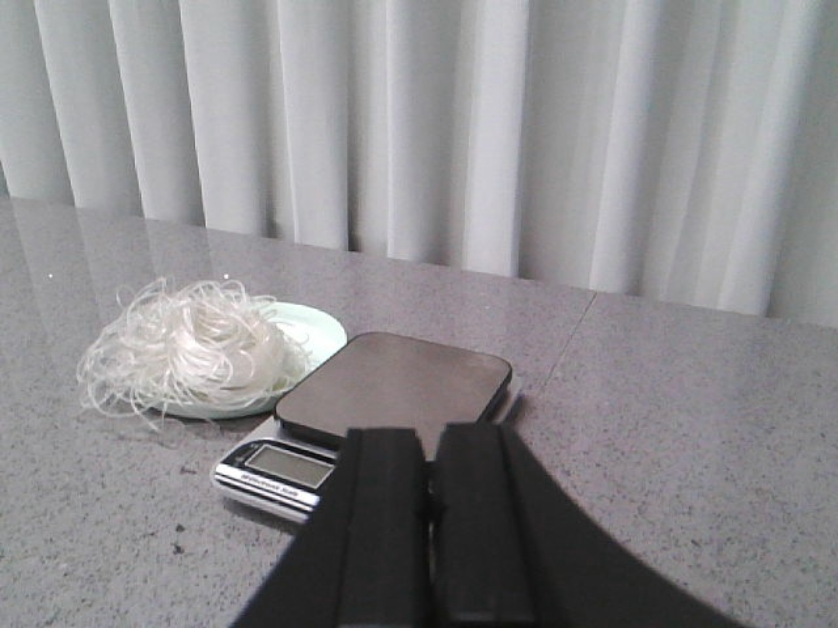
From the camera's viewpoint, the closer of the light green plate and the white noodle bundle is the white noodle bundle.
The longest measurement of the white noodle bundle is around 18 cm.
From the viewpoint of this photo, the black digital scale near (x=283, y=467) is 41 cm away.
